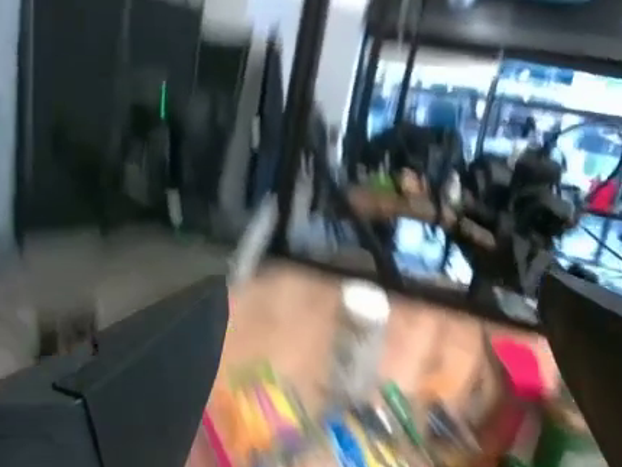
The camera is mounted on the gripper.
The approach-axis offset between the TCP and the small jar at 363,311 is 27.8 cm.
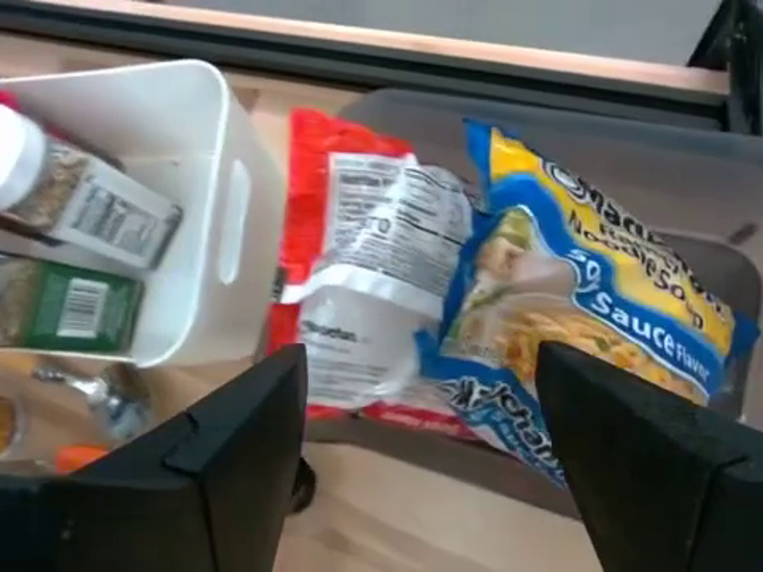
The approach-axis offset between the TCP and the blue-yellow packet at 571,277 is 5.6 cm.
